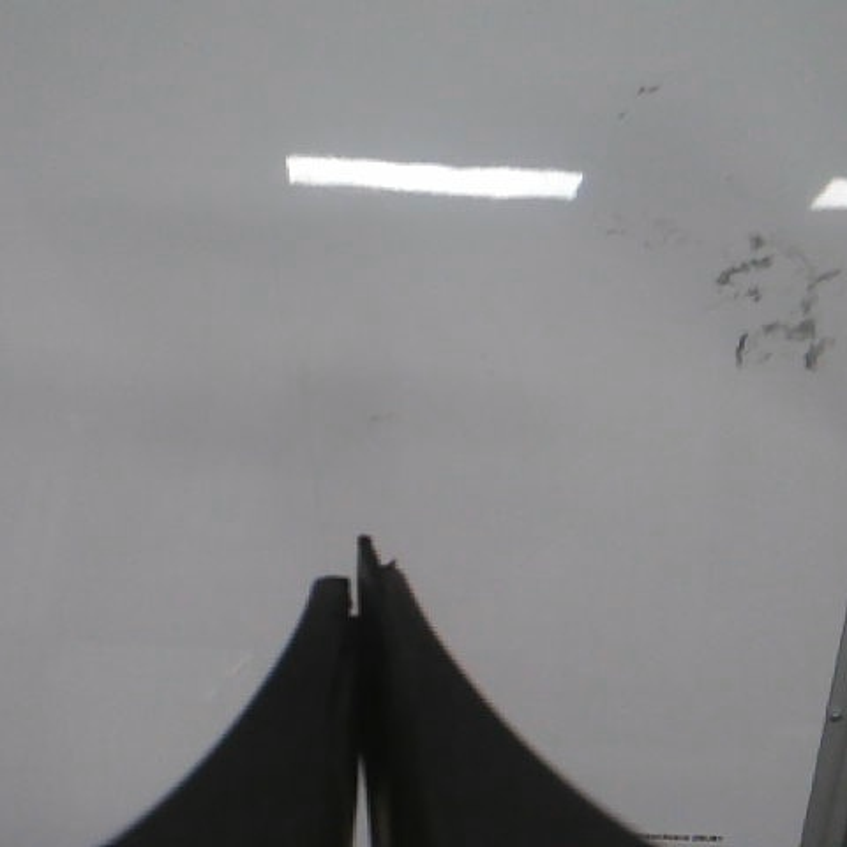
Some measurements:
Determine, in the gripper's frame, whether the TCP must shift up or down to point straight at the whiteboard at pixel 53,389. down
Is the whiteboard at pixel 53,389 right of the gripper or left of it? left
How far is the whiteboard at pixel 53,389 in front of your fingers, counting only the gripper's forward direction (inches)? 10.4 inches
